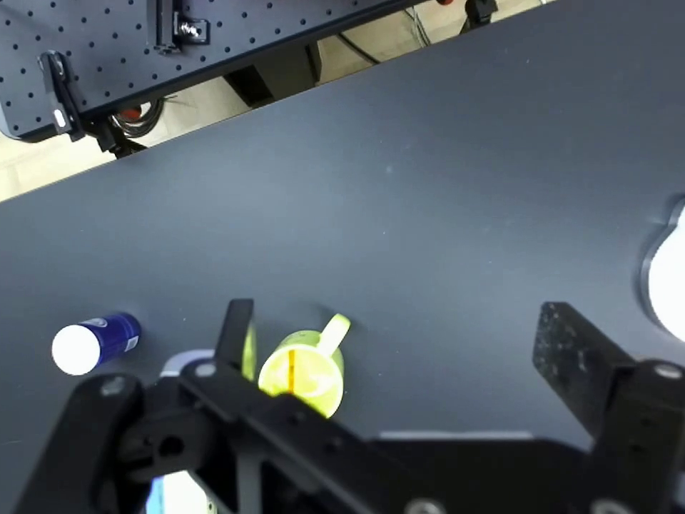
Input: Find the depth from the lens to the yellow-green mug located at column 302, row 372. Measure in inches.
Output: 21.8 in.
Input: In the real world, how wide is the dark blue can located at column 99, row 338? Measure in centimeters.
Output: 4.9 cm.
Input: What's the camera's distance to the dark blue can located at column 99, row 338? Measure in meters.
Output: 0.554 m.
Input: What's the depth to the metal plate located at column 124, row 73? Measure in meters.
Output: 0.605 m.
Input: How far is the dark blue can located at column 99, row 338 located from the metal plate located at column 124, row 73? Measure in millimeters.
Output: 303 mm.
